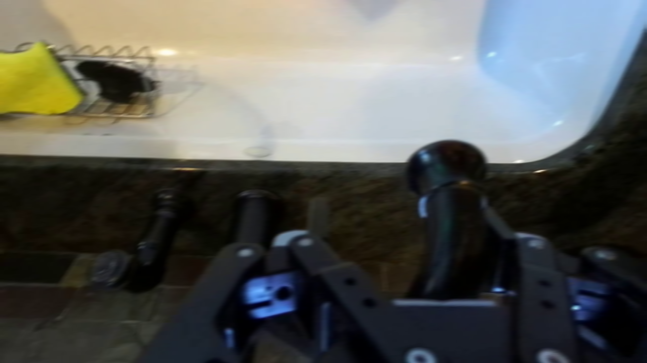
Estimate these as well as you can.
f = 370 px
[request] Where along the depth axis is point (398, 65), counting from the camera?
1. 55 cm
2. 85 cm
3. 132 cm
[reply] 1.
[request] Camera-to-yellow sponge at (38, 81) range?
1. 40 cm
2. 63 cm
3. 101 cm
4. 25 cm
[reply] 1.
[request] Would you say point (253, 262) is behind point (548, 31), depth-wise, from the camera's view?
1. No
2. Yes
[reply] 1.
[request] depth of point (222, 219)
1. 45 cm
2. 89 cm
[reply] 1.
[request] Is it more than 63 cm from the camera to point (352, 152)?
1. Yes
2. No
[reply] 2.
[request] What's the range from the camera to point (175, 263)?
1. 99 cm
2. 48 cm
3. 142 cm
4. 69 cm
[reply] 2.
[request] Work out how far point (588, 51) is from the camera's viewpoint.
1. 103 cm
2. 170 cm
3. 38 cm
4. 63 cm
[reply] 3.
